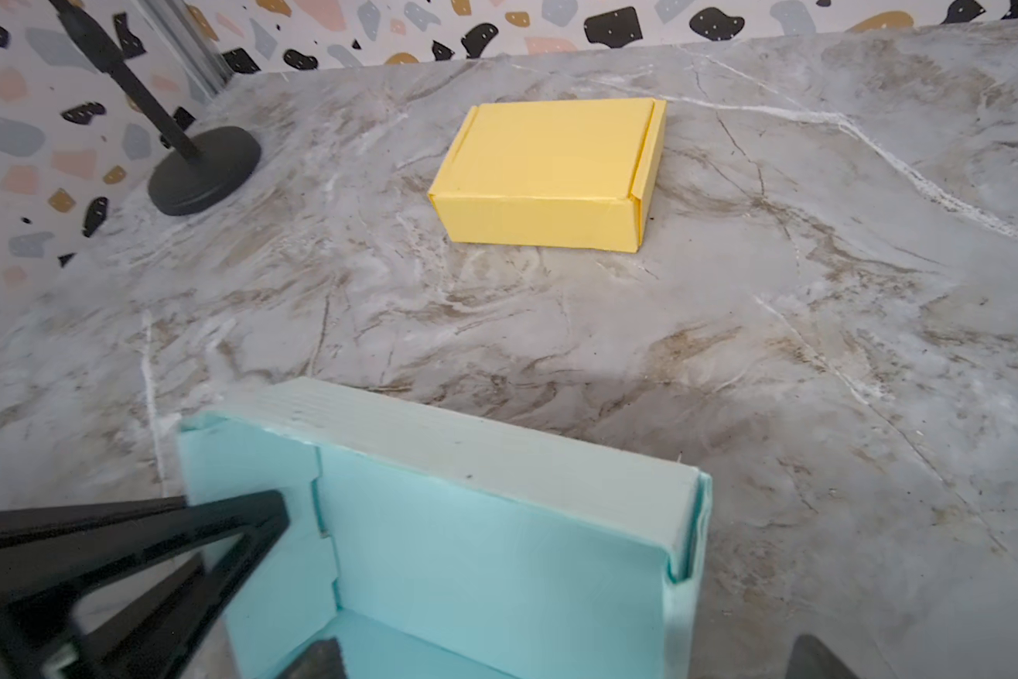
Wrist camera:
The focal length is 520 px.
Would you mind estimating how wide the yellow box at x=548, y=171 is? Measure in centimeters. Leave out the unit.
10.8
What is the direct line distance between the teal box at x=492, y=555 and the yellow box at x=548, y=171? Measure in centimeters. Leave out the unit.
25.6
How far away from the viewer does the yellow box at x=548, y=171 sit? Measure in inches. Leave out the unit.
14.1
